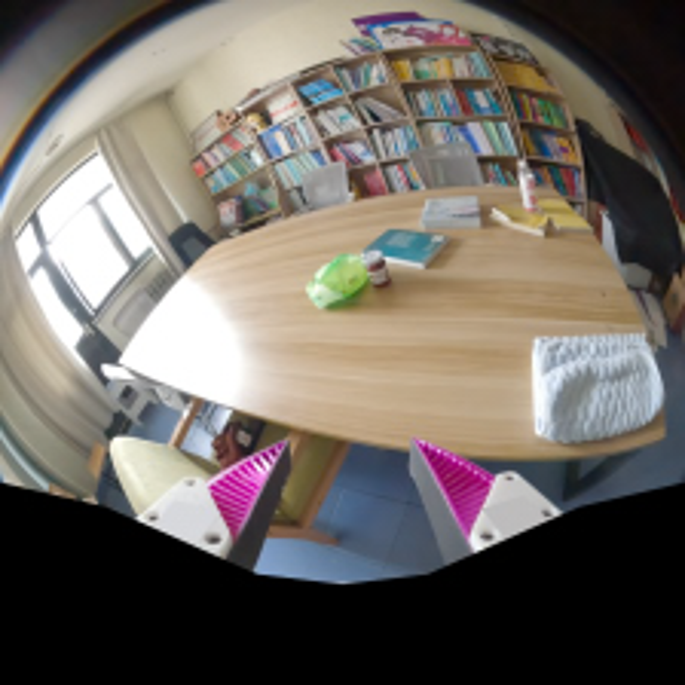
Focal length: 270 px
[request] Where in the image do you see a small bottle, and how far from the camera (in centimeters)?
[reply] (527,191), 64.1 cm
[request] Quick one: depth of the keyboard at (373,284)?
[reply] Not found
[request] Where in the image can you see the round wooden table?
[reply] (368,337)
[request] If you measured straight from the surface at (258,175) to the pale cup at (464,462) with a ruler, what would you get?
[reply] Can't see any pale cup
